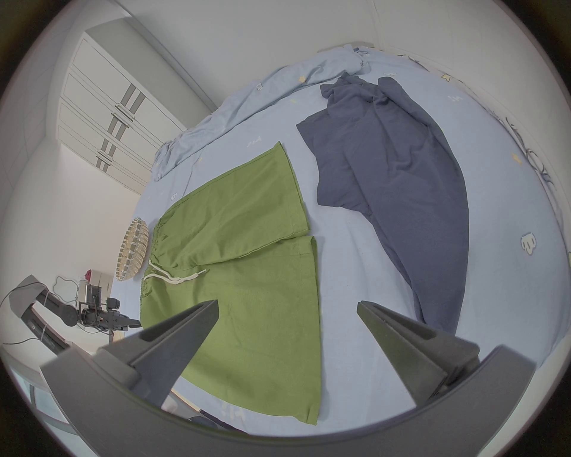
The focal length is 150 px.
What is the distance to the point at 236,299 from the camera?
0.23 meters

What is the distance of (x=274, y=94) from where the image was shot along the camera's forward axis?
49.0 cm

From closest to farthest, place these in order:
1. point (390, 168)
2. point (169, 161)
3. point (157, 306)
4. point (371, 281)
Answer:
1. point (371, 281)
2. point (390, 168)
3. point (157, 306)
4. point (169, 161)

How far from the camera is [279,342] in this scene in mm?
177

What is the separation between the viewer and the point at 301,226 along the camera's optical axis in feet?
0.73

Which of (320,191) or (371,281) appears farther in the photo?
(320,191)

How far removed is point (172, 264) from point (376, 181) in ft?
1.48

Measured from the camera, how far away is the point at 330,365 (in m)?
0.14

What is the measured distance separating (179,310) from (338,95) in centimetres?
64.4

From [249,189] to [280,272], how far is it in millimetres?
182

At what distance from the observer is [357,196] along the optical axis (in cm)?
20.7

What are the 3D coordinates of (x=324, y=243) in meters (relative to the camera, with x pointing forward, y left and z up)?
(0.211, -0.054, -0.020)

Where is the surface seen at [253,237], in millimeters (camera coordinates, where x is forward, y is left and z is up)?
(252, 53, -13)

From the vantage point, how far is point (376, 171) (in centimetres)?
20.3

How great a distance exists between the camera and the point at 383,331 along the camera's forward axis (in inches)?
2.40

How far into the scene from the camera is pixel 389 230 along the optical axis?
16.4 cm

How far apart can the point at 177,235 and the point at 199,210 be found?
9.1cm

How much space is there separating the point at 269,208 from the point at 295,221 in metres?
0.06

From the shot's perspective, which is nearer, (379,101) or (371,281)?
(371,281)

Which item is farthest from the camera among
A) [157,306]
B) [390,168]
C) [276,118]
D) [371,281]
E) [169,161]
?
[169,161]

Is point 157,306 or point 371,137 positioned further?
point 157,306

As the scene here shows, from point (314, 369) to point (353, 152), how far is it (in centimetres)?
32.7

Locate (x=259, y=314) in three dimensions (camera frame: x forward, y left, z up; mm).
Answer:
(202, 37, -121)
